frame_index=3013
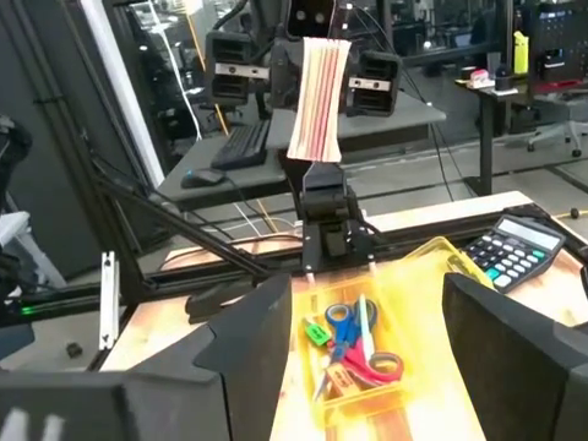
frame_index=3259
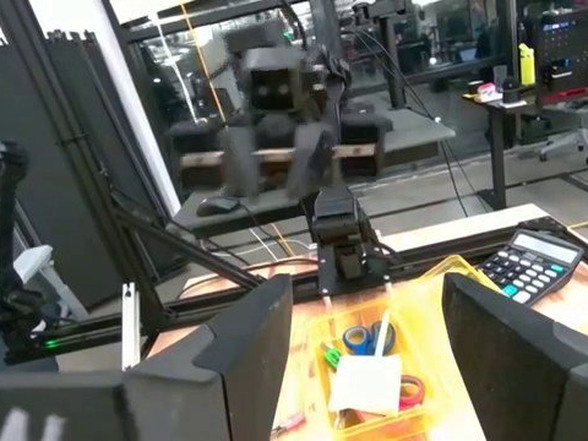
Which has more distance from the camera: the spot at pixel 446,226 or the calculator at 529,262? the spot at pixel 446,226
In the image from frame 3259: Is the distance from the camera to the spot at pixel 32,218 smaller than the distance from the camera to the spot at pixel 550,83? no
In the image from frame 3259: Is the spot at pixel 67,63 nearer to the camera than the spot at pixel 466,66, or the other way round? the spot at pixel 67,63
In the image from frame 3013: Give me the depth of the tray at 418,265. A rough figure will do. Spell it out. sixty-three centimetres
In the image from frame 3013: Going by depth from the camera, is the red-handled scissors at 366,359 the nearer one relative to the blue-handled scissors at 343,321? yes
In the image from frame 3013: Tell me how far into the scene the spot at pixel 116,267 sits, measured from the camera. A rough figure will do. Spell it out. sixty-eight centimetres
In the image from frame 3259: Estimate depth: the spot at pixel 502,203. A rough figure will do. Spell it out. two hundred sixty-five centimetres
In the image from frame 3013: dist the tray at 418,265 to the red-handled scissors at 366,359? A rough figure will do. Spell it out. twenty-three centimetres
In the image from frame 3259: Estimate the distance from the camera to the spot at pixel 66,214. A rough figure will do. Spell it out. two hundred seventy-one centimetres
